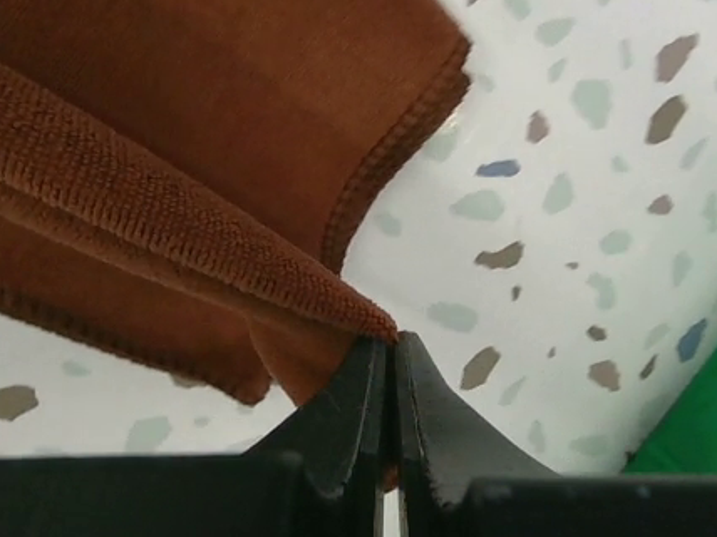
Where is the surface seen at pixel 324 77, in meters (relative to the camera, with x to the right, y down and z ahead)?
(-0.010, -0.057, 0.196)

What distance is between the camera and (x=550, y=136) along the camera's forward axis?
23.3cm

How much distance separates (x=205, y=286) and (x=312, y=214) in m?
0.068

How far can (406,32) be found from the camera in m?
0.195

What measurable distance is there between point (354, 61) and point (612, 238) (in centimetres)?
12.7

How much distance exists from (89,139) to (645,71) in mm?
191

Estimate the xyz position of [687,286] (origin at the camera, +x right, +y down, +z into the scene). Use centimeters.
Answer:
(14.0, 0.8, 27.2)

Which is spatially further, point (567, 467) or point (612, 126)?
point (567, 467)

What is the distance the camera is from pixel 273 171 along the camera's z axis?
0.203m

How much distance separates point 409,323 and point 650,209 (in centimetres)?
10.6

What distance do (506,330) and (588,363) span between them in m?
0.045

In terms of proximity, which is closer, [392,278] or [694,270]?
[392,278]

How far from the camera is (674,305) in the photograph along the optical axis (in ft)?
0.900

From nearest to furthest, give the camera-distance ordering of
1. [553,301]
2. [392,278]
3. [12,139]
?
[12,139], [392,278], [553,301]

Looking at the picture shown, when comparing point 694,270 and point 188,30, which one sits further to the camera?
point 694,270

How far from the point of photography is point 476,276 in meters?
0.245

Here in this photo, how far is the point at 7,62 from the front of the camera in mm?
180

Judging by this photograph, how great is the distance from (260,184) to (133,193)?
0.066 meters

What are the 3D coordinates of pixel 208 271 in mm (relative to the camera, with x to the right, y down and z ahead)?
(-32, 1, 144)

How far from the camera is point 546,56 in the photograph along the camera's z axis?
0.222 metres

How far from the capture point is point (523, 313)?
25.7 cm

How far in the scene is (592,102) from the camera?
0.232m

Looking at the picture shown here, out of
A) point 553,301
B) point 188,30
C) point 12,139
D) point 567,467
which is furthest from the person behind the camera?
point 567,467
